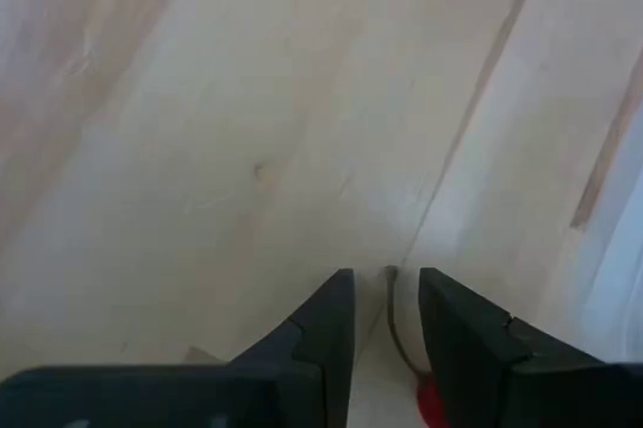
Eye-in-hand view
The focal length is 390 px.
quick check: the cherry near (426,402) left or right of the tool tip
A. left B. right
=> B
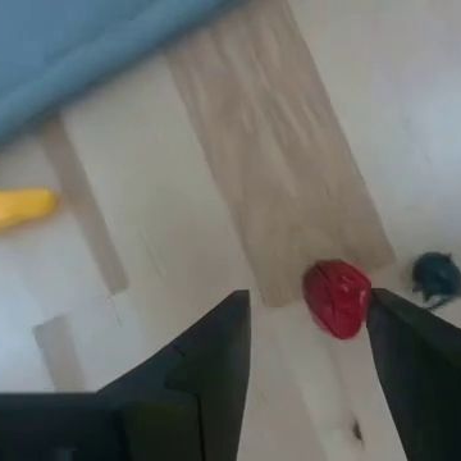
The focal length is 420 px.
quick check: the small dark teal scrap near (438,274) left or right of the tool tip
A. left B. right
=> B
